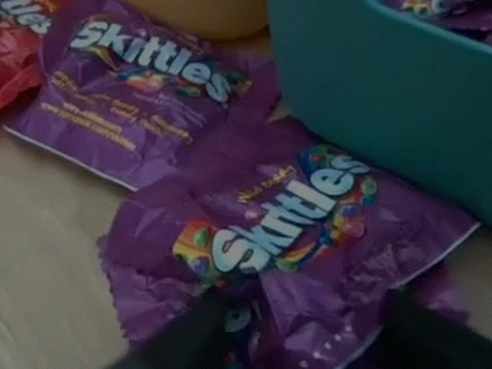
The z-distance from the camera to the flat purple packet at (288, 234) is 0.112 meters.
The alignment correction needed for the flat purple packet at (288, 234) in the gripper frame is 0.004 meters to the left and 0.014 meters up.
